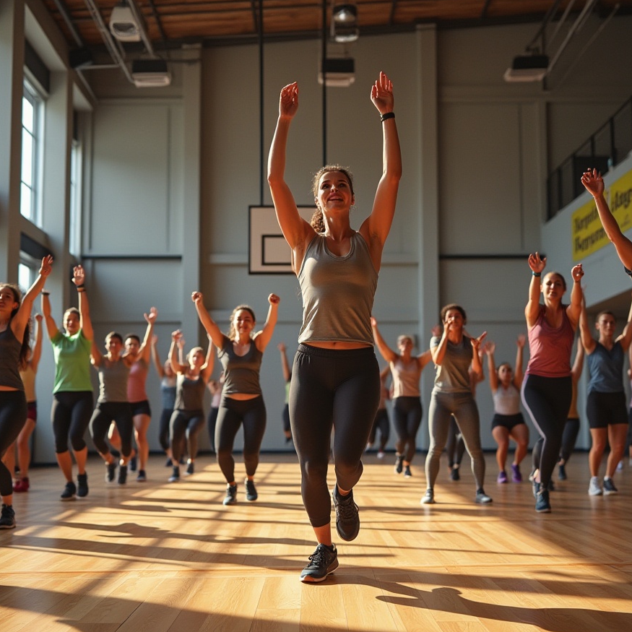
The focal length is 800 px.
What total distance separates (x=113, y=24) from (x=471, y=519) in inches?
300

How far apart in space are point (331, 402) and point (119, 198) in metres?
12.1

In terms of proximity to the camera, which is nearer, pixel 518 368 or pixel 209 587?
pixel 209 587

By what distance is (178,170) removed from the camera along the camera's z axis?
1442cm

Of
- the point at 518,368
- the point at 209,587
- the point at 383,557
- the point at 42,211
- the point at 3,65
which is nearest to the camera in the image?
the point at 209,587

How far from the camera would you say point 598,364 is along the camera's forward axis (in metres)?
6.69

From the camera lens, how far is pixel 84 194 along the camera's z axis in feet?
47.3

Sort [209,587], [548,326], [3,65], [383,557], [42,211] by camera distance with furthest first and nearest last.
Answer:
1. [42,211]
2. [3,65]
3. [548,326]
4. [383,557]
5. [209,587]

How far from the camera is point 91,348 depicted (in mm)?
6984

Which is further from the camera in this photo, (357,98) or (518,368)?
(357,98)

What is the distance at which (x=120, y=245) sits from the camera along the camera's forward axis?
47.2ft

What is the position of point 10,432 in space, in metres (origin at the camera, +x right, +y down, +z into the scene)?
(-1.87, 0.71, 4.98)

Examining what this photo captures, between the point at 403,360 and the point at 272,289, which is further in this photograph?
the point at 272,289

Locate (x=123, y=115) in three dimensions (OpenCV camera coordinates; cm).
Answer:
(-345, -359, 1451)

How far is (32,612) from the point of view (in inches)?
112

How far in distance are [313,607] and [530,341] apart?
3270mm

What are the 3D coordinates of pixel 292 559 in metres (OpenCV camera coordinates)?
(-0.11, 1.16, 3.85)

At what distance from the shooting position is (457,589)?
314 cm

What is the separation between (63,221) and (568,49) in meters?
9.15

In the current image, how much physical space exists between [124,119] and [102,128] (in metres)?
0.43

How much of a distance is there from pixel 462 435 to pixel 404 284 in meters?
8.29

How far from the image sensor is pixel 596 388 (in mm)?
6597

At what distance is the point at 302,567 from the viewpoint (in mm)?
3638
